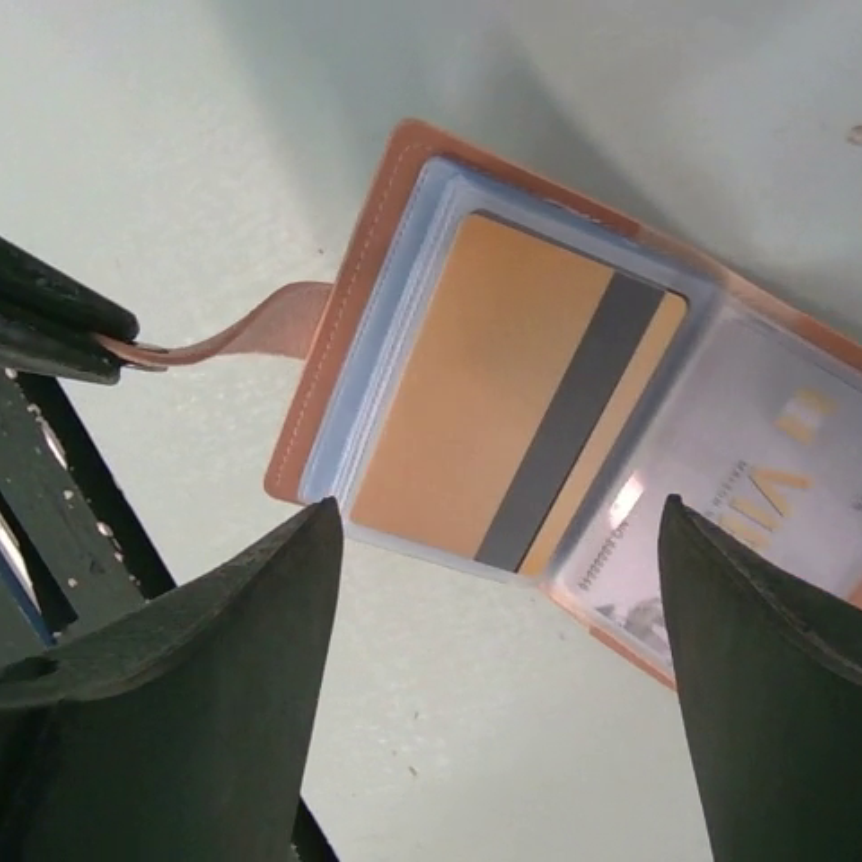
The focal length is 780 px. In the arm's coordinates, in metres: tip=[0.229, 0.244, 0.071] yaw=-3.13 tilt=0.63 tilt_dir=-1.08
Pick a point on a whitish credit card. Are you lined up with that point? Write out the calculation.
Whitish credit card: at (809, 458)
Going straight down, the gripper lands at: (556, 444)
Gap right in the picture ≈ 0.059 m
Gap up in the picture ≈ -0.003 m
Picture right, in the arm's axes = (cos(yaw), sin(yaw)) = (cos(-3.13), sin(-3.13)) = (-1.000, -0.012)
Picture up, in the arm's axes = (-sin(yaw), cos(yaw)) = (0.012, -1.000)
Move = gap right * picture right + gap up * picture up = 0.059 * (-1.000, -0.012) + (-0.003) * (0.012, -1.000) = (-0.059, 0.002) m
Target = tip + move = (0.229, 0.244) + (-0.059, 0.002) = (0.170, 0.246) m
Length of the move = sqrt((-0.059)^2 + 0.002^2) = 0.059 m
Lined up (within 0.02 m)? 0.059 >= 0.02, so no
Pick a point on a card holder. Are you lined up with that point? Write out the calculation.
Card holder: at (559, 376)
Going straight down, the gripper lands at: (556, 444)
Gap right in the picture ≈ 0.001 m
Gap up in the picture ≈ 0.018 m
Picture right, in the arm's axes = (cos(yaw), sin(yaw)) = (cos(-3.13), sin(-3.13)) = (-1.000, -0.012)
Picture up, in the arm's axes = (-sin(yaw), cos(yaw)) = (0.012, -1.000)
Move = gap right * picture right + gap up * picture up = 0.001 * (-1.000, -0.012) + 0.018 * (0.012, -1.000) = (-0.001, -0.018) m
Target = tip + move = (0.229, 0.244) + (-0.001, -0.018) = (0.228, 0.226) m
Length of the move = sqrt((-0.001)^2 + (-0.018)^2) = 0.018 m
Lined up (within 0.02 m)? 0.018 < 0.02, so yes
